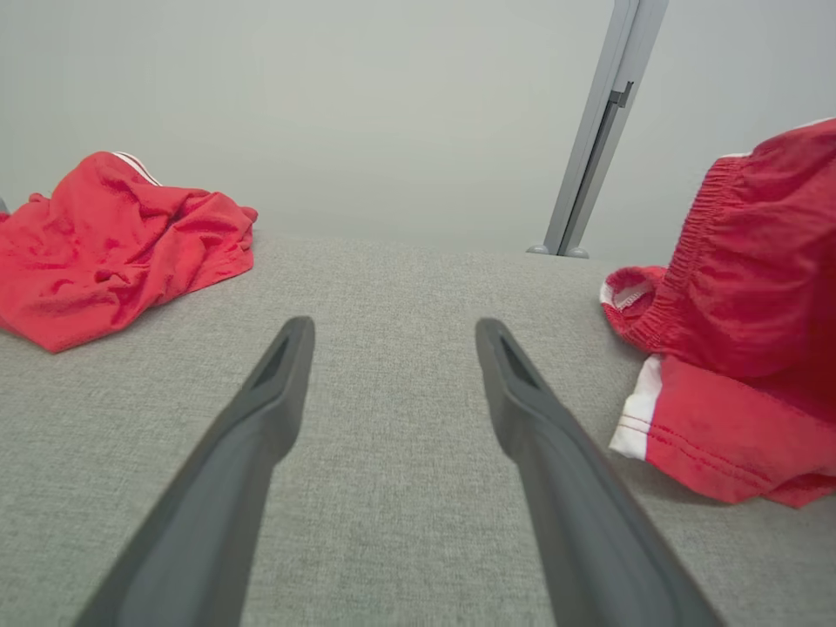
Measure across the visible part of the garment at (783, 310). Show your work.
Real size: about 18.5 cm
Edges: (783, 133), (783, 502)
Size in the image = 502 - 133 = 369 px
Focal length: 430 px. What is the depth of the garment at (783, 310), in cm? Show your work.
Depth = focal length * real size / size in the image = 430 * 18.5 / 369 = 21.6 cm
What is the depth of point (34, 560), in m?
0.16
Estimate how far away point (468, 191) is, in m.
0.68
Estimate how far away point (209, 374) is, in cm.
24.7
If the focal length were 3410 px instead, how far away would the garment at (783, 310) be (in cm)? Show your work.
Depth = focal length * real size / size in the image = 3410 * 18.5 / 369 = 171.0 cm
